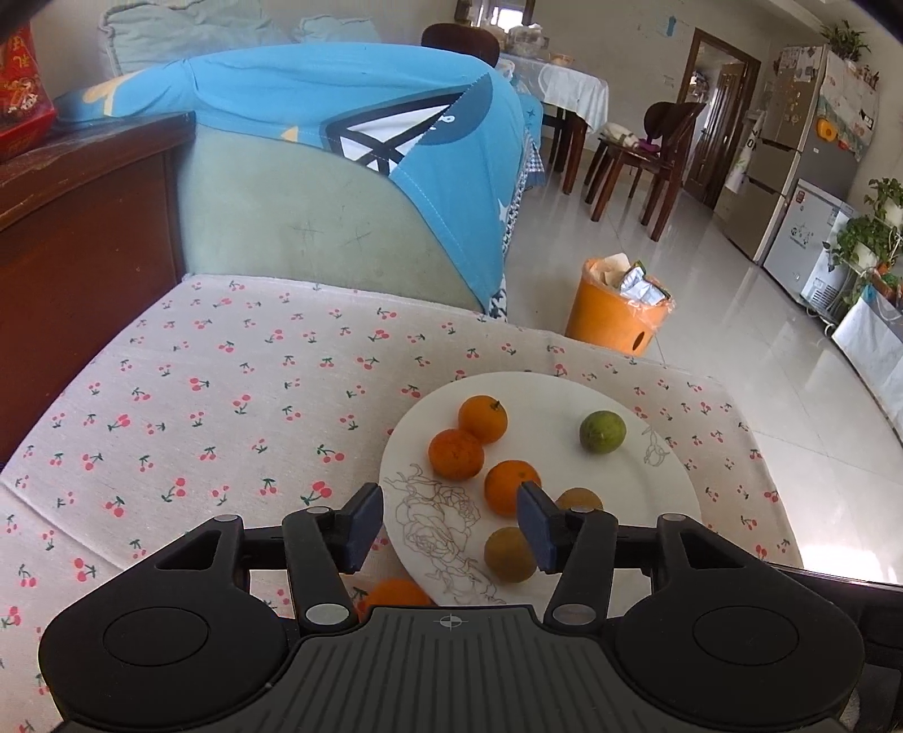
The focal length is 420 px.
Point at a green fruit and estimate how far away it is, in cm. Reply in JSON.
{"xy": [603, 432], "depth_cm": 26.2}
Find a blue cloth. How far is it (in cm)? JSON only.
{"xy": [350, 113], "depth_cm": 26.8}
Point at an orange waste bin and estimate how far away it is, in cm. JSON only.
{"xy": [616, 316], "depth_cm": 72.5}
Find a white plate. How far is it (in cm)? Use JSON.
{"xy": [542, 394], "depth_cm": 30.7}
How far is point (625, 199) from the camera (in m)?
2.497
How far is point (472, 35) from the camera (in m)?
1.397
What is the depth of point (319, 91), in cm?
25.7
